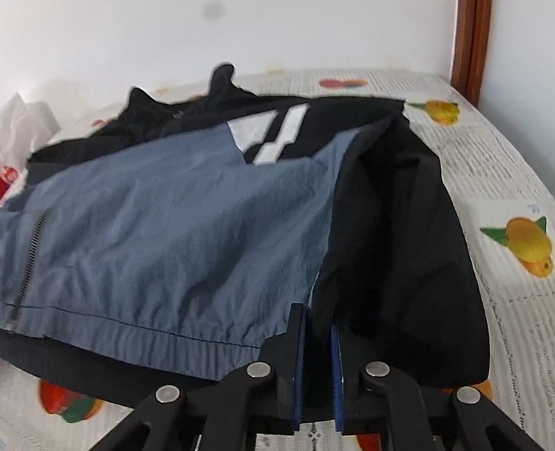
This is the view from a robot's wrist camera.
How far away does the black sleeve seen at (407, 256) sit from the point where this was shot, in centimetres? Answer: 13.4 cm.
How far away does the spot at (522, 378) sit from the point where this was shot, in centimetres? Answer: 11.5 cm.
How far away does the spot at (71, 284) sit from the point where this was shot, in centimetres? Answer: 18.4 cm.
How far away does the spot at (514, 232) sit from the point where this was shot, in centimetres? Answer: 19.6 cm.
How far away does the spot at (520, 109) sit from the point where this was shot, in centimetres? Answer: 34.5 cm.
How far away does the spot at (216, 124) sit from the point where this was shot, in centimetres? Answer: 34.6 cm.
